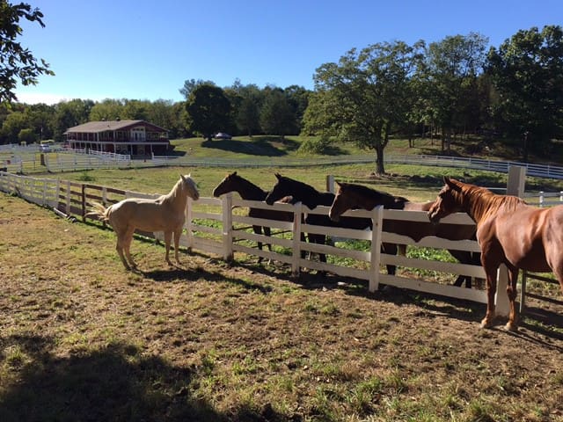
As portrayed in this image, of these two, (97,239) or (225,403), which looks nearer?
(225,403)

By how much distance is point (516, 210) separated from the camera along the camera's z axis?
447cm

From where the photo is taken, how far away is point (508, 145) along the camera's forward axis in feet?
184

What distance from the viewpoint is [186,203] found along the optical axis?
8.84 m

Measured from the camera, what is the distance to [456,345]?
14.2 ft

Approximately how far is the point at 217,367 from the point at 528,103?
56977 mm

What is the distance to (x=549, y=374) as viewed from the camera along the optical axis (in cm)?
371

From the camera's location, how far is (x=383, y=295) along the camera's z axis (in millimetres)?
6031

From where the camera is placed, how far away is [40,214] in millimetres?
14656

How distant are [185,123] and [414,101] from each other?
5214 centimetres

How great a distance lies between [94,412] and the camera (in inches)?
132

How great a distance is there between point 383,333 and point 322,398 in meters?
1.57

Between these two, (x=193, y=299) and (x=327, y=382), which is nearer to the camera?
(x=327, y=382)

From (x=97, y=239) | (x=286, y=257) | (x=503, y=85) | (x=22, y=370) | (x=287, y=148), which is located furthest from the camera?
(x=287, y=148)

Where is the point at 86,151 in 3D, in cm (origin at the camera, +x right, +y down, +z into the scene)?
(-2737, -834, 5494)

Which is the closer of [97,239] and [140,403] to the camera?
[140,403]

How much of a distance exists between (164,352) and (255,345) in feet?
3.35

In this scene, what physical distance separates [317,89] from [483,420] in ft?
120

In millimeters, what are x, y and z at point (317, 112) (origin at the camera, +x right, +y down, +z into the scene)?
(3434, -9538, 37688)

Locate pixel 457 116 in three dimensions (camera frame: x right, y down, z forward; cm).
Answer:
(2548, -1366, 5650)

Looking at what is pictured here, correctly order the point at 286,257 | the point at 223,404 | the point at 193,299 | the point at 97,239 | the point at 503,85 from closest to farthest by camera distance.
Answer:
the point at 223,404, the point at 193,299, the point at 286,257, the point at 97,239, the point at 503,85

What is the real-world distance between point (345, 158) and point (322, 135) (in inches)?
518

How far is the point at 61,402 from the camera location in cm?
346
